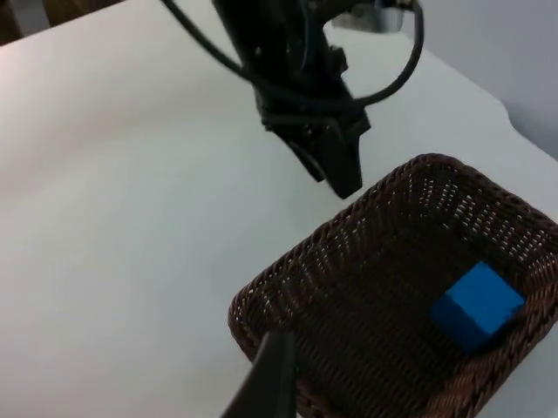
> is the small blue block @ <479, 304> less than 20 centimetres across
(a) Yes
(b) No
a
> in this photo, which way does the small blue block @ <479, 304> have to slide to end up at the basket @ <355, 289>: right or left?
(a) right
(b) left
b
